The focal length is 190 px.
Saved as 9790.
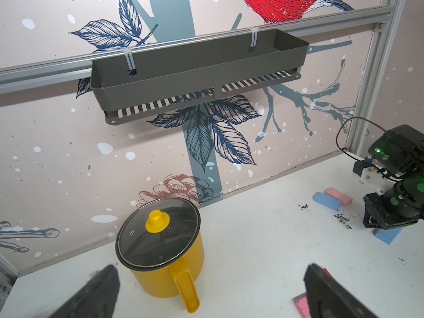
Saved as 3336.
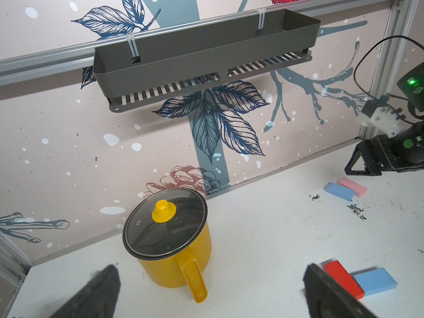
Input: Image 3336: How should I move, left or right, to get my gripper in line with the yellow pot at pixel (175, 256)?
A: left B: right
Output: A
